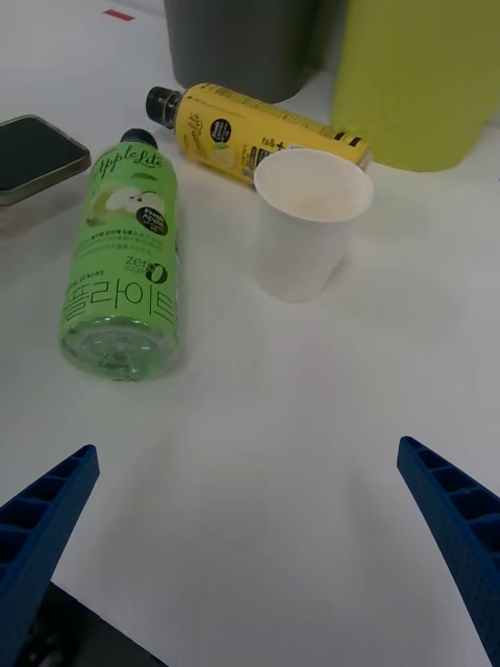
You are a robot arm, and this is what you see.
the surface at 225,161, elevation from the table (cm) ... 2.4
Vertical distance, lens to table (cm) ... 22.3
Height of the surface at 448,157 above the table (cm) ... 1.5
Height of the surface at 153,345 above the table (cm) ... 4.0
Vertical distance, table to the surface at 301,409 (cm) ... 0.0
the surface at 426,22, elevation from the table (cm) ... 12.2
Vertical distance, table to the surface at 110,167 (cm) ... 6.2
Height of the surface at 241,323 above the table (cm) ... 0.0
